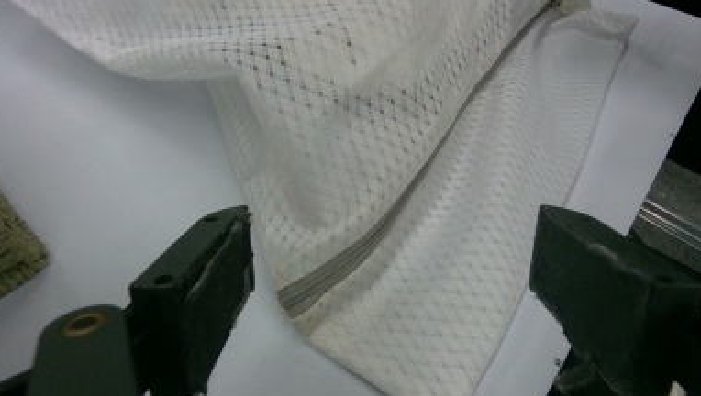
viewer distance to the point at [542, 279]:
94 millimeters
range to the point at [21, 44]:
282 millimeters
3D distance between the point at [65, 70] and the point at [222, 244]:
268 millimeters
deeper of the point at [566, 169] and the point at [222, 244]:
the point at [566, 169]
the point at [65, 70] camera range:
272 millimeters
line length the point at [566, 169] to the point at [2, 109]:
349 millimeters
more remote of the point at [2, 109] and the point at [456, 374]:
the point at [2, 109]
